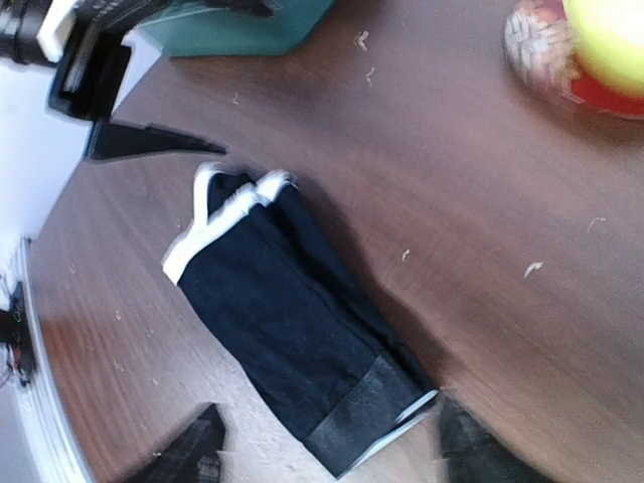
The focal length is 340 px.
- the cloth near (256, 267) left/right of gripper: left
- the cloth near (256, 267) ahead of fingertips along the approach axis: 0.127 m
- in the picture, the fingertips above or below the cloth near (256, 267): below
